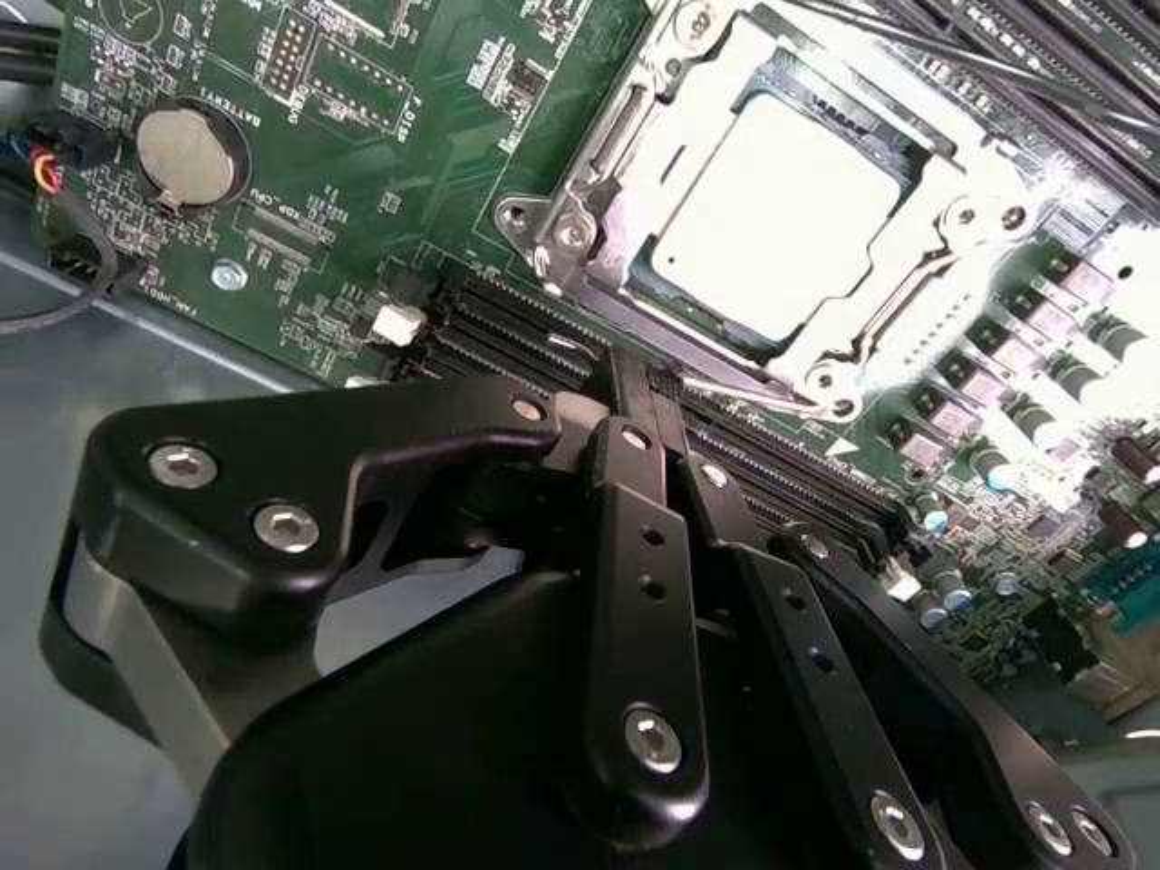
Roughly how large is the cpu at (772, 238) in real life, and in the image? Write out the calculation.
Actual span ≈ 4.2 cm
Edge pixels: (723, 314), (838, 138)
Apparent span = sqrt((838 - 723)^2 + (314 - 138)^2) = 210 px
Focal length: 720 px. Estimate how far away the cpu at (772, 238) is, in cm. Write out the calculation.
Distance = focal length * actual span / apparent span = 720 * 4.2 / 210 = 14.4 cm
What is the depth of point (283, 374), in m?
0.180
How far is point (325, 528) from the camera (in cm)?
7.3
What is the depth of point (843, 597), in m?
0.108
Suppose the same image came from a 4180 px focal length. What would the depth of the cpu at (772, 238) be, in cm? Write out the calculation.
Distance = focal length * actual span / apparent span = 4180 * 4.2 / 210 = 83.6 cm
